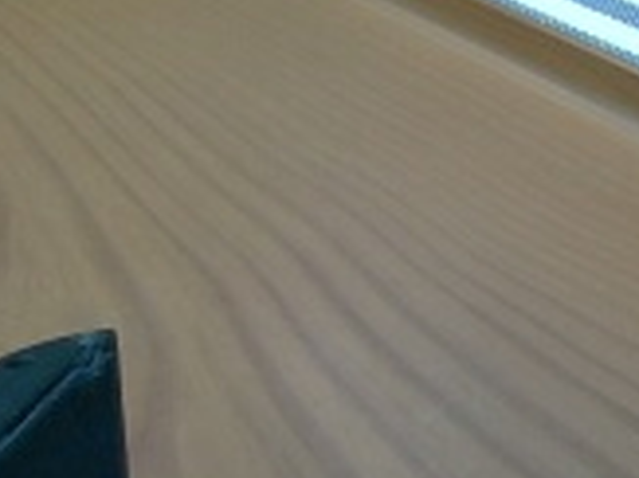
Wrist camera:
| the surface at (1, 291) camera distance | 197 mm. |
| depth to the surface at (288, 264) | 190 mm. |
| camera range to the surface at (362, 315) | 177 mm. |
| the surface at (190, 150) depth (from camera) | 224 mm. |
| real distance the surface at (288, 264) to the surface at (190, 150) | 51 mm. |
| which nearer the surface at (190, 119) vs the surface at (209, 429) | The surface at (209, 429). |
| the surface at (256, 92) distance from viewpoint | 239 mm. |
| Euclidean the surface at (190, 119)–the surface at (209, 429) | 99 mm. |
